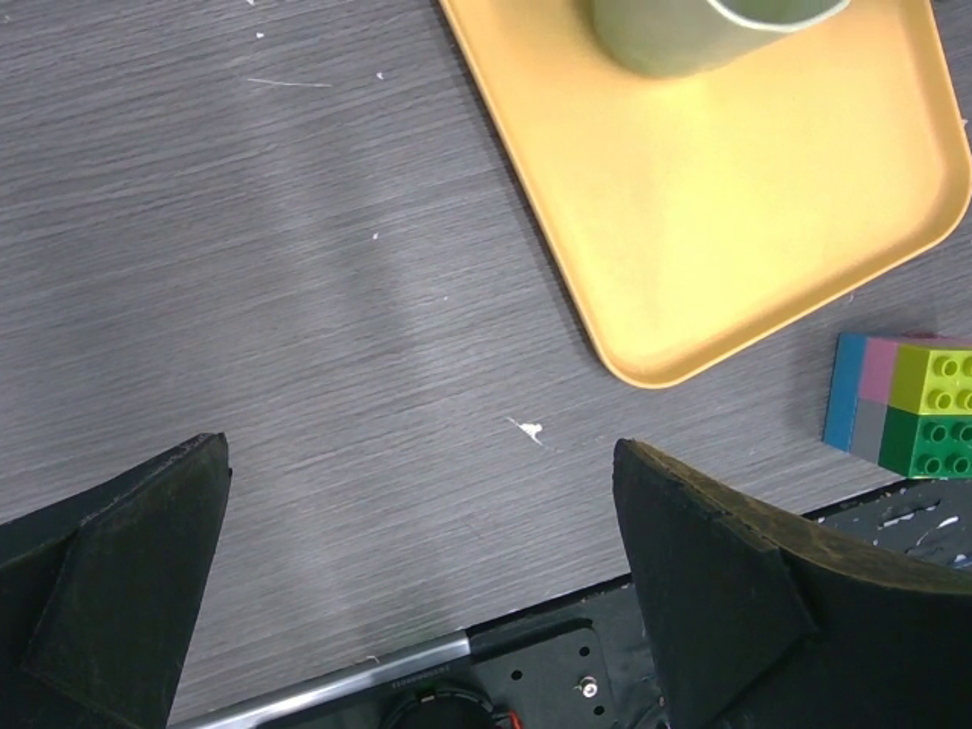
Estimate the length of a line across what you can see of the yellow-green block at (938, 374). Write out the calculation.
True size ≈ 3.0 cm
Endpoints: (935, 413), (940, 350)
Size in the image = √((940 − 935)² + (413 − 350)²) = 63 px
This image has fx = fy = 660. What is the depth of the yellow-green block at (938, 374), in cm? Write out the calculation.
Depth = focal length × true size ÷ size in the image = 660 × 3.0 ÷ 63 = 31.4 cm
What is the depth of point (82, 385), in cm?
31.0
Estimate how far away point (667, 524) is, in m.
0.114
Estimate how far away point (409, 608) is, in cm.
35.7
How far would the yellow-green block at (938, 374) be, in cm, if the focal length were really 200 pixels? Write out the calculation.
Depth = focal length × true size ÷ size in the image = 200 × 3.0 ÷ 63 = 9.5 cm
